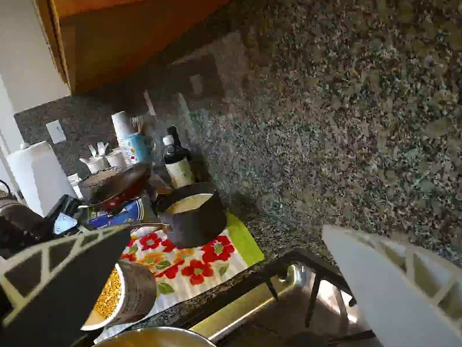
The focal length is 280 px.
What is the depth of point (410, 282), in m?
0.059
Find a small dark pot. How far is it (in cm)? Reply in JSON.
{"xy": [197, 227], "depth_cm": 59.1}
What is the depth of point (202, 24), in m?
0.588
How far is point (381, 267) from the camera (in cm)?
7.3
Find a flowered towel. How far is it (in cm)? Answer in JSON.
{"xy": [186, 272], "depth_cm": 51.7}
